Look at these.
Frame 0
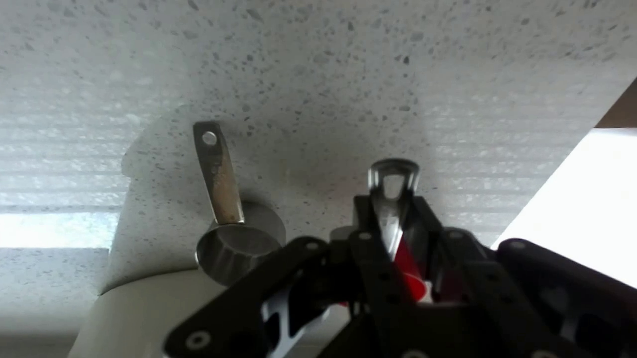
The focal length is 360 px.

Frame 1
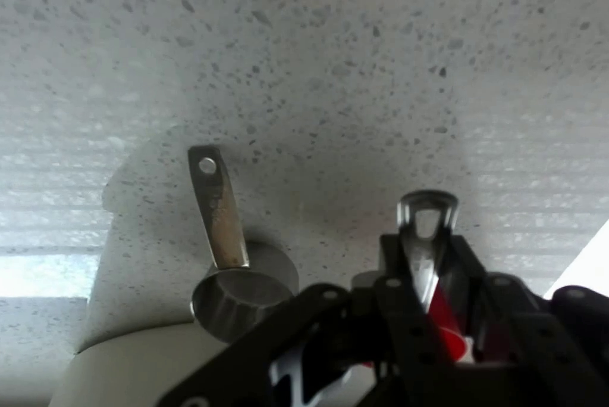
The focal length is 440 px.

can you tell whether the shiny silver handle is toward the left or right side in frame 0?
Left.
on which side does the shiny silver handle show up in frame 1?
Left.
